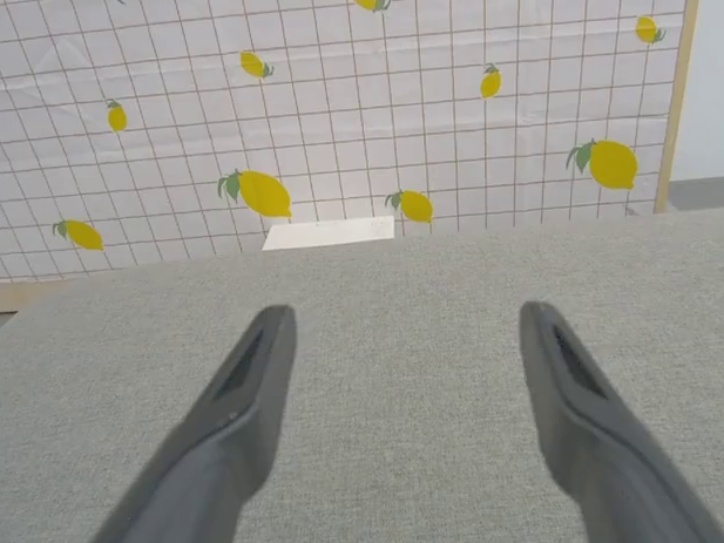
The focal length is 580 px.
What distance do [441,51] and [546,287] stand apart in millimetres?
593

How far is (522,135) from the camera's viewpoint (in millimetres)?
926

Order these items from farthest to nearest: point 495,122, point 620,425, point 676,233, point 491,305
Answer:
point 495,122 > point 676,233 > point 491,305 > point 620,425

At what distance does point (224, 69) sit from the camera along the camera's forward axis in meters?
0.88

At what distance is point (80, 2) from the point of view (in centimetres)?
83.8

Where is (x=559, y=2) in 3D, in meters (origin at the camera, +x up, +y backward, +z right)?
(0.392, -0.821, 0.287)

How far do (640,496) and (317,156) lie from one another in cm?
92.1

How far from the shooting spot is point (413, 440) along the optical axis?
0.919 feet

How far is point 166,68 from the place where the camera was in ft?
2.90

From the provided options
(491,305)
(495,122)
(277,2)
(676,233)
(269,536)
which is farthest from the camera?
(495,122)

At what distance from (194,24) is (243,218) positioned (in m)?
0.32

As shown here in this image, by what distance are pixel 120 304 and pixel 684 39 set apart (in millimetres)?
866

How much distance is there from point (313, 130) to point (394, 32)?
197 millimetres

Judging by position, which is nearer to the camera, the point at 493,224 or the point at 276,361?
the point at 276,361

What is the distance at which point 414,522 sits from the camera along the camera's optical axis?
24.4 centimetres

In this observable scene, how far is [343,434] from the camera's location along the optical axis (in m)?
0.29

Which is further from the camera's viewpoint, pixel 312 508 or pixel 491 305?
pixel 491 305

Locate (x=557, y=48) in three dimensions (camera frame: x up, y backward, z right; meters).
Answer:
(0.338, -0.854, 0.296)

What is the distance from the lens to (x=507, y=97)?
0.89 metres

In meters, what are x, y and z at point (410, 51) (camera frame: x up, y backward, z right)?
(0.334, -0.862, 0.073)

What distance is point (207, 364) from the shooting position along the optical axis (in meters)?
0.36

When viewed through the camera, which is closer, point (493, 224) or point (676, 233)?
point (676, 233)

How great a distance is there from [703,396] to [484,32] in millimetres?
705
